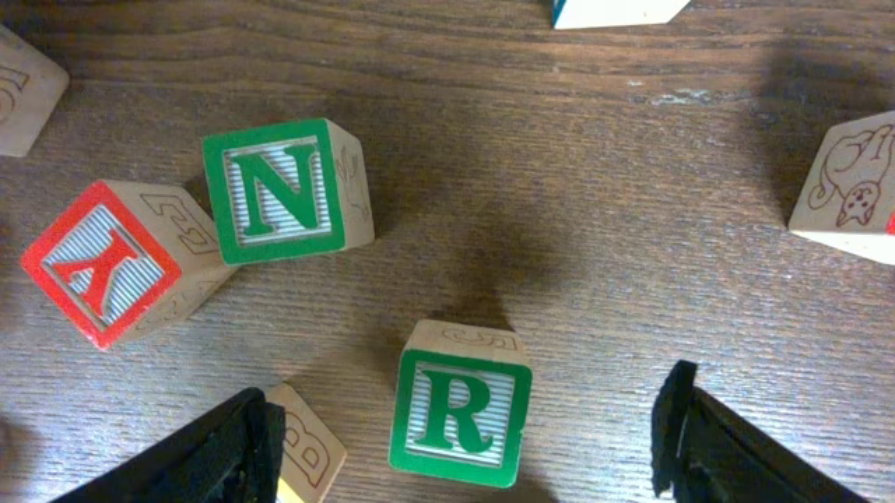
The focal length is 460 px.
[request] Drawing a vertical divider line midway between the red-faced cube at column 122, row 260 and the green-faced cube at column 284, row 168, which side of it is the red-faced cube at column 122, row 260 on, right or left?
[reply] left
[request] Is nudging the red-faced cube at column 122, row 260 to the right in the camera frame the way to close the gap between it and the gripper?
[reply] yes
